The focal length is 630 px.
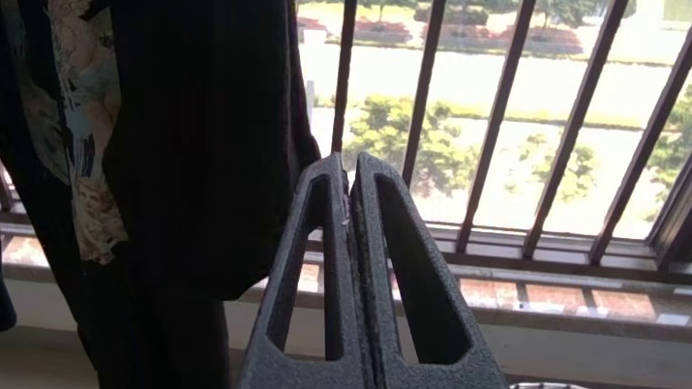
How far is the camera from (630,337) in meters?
1.309

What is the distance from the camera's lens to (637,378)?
1406mm

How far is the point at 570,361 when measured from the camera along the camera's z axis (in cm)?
137.4

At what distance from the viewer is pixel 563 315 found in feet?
4.203
